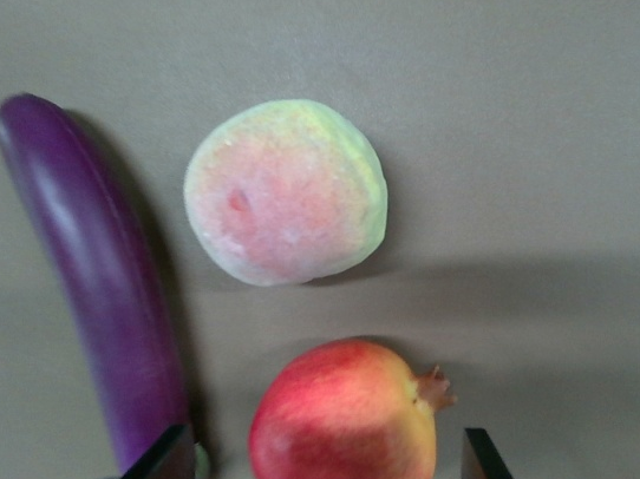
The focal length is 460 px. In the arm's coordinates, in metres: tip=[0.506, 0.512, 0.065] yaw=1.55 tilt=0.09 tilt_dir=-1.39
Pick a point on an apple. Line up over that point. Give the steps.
Apple: pixel (345, 434)
Going straight down, the gripper lands at: (332, 434)
Gap right in the image ≈ 0.004 m
Gap up in the image ≈ -0.001 m
Image right, in the arm's axes = (cos(yaw), sin(yaw)) = (cos(1.55), sin(1.55)) = (0.021, 1.000)
Image up, in the arm's axes = (-sin(yaw), cos(yaw)) = (-1.000, 0.021)
Move = gap right × image right + gap up × image up = 0.004 × (0.021, 1.000) + (-0.001) × (-1.000, 0.021) = (0.001, 0.004) m
Goal = tip + move = (0.506, 0.512) + (0.001, 0.004) = (0.507, 0.516) m
Length of the move = √(0.001² + 0.004²) = 0.004 m
Lined up before moving (within 0.02 m)? 0.004 < 0.02, so yes
